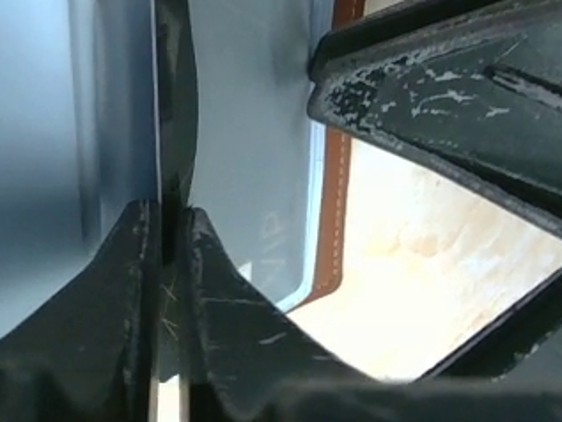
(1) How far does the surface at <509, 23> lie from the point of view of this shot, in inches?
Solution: 5.8 inches
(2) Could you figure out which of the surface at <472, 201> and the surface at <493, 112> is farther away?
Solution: the surface at <472, 201>
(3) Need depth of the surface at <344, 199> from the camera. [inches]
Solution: 8.4 inches
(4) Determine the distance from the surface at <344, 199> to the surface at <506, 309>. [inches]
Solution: 5.4 inches
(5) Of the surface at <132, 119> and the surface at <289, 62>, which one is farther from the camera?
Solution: the surface at <289, 62>
